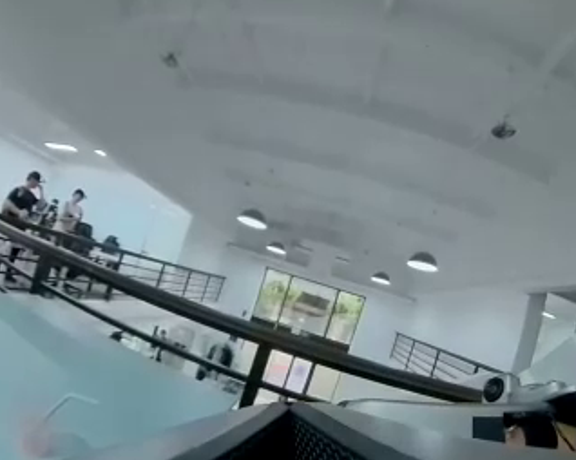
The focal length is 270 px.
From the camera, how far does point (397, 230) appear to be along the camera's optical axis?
581.1cm

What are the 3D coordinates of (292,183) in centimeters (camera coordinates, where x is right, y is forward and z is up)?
(9.2, 560.8, 94.9)

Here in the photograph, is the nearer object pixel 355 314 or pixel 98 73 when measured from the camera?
pixel 98 73

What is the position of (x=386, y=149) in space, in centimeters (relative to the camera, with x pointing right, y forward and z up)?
(145.4, 393.5, 121.9)

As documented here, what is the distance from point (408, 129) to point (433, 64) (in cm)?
107.1

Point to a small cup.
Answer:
(38, 437)

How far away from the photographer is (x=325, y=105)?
3.607 metres

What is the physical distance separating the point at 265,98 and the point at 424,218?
11.767 ft

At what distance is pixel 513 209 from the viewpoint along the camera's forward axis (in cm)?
379.9

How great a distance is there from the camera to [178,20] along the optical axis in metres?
2.704

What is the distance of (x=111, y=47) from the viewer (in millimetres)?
2696

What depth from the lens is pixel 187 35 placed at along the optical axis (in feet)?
9.483

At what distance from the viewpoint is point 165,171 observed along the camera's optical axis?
16.799ft

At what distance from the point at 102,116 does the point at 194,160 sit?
2203 mm

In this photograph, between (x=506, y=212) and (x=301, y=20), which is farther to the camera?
(x=506, y=212)

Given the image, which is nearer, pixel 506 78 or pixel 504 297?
pixel 506 78

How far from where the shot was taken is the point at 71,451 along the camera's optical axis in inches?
13.90

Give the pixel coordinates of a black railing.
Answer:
(145, 328)

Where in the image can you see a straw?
(58,404)

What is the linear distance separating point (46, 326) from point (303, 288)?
23.609 feet
